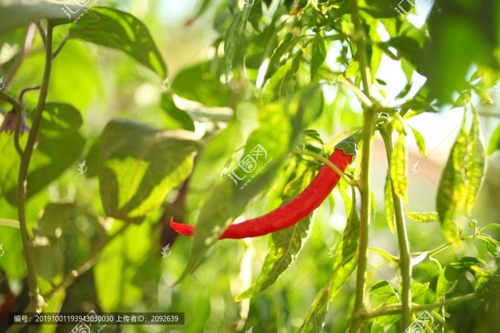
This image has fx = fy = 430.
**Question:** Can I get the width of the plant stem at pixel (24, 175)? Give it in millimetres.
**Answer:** Around 5 millimetres across.

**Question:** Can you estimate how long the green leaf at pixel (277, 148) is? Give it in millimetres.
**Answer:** It comes to about 114 millimetres.

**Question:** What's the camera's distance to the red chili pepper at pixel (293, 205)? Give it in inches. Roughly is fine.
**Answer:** 10 inches, roughly.

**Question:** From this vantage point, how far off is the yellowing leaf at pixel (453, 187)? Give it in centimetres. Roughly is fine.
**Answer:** Maybe 22 centimetres.

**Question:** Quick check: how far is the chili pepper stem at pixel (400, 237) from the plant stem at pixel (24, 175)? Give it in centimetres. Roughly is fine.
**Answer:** Roughly 27 centimetres in a straight line.

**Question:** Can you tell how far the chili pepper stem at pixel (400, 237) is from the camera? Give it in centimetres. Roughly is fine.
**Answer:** That's 26 centimetres.

